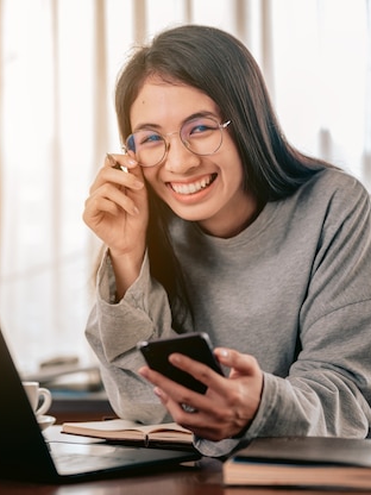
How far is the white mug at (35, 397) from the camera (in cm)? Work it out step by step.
Edge pixels: (31, 381), (44, 415)
Physical size ≈ 4.8 cm
Size in pixels = √((44 - 31)² + (415 - 381)²) = 36 px
Focal length ≈ 890 px
Depth = focal length · physical size / size in pixels = 890 · 4.8 / 36 = 118.7 cm
